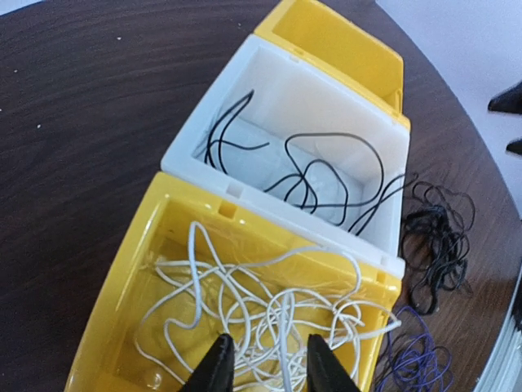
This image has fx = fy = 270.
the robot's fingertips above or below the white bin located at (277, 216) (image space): Below.
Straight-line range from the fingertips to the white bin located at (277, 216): 5.7 cm.
